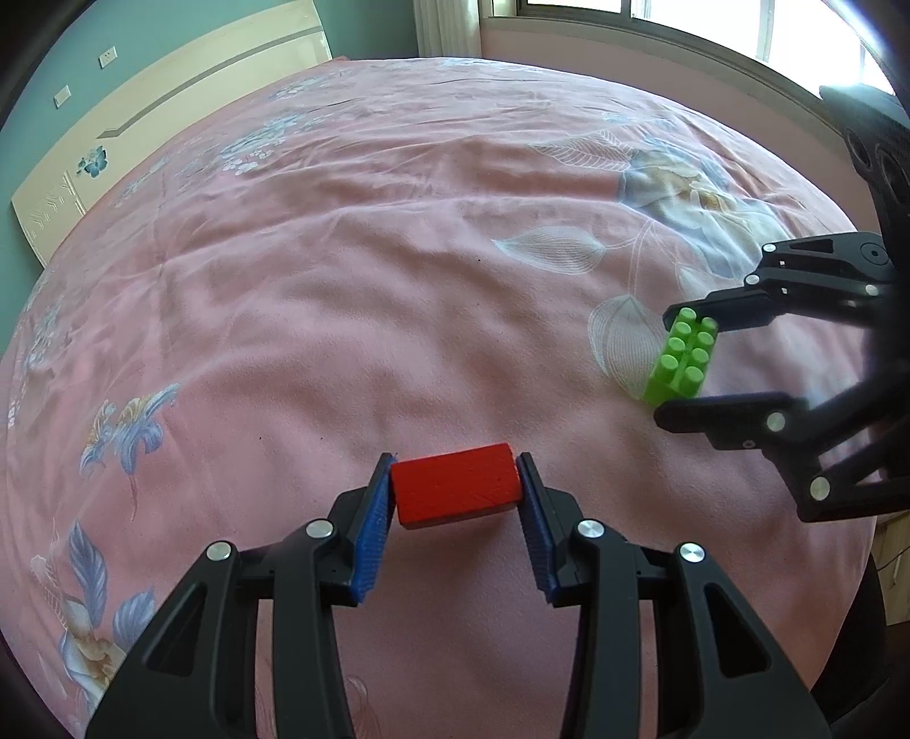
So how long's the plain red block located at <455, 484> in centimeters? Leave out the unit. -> 3.9
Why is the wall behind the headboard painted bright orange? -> The wall behind the headboard is actually a teal green, not orange.
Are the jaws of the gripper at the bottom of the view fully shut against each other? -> No, they are partly open, with an object held between their tips.
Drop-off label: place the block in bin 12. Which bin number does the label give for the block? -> The label says the block goes in bin 12.
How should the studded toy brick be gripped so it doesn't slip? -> Grip it gently but firmly on two opposite flat sides, keeping the jaws off the round studs.
